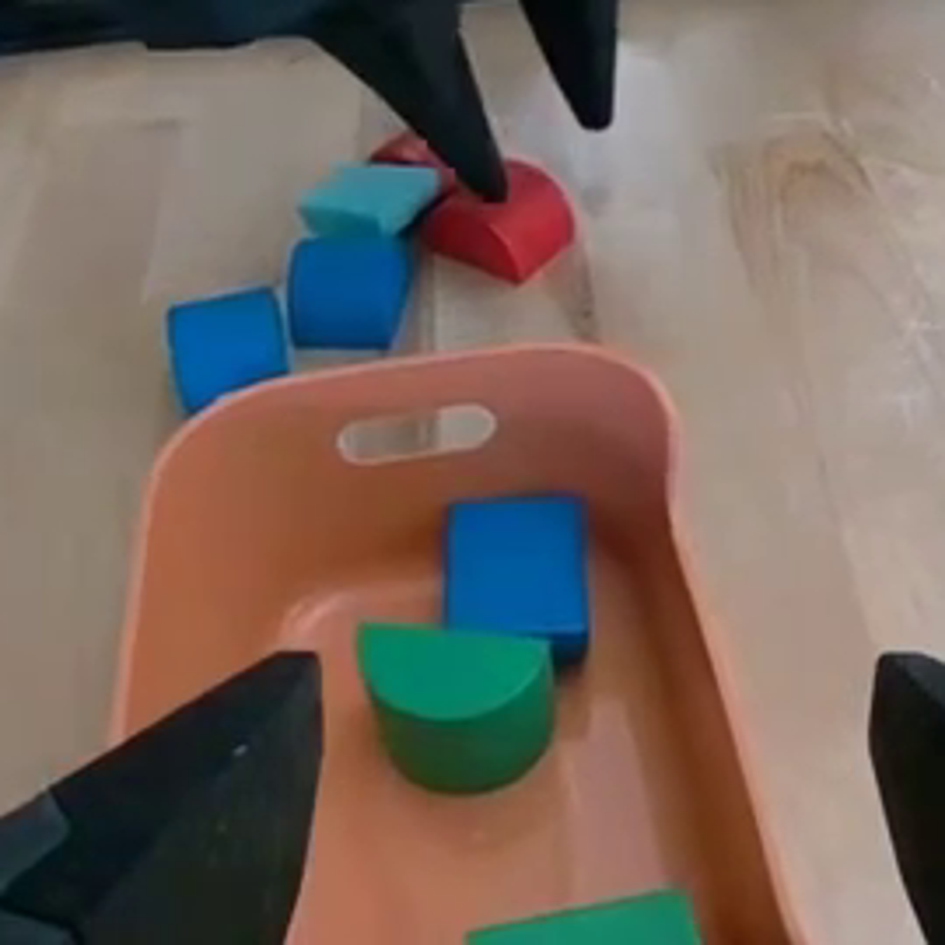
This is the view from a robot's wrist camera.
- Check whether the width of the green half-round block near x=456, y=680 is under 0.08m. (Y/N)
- Y
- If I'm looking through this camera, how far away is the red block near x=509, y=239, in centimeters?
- About 33cm.
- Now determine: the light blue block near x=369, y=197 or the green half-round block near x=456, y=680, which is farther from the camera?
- It would be the light blue block.
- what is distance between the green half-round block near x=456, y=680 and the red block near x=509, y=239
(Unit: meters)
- About 0.16m, straight-line.
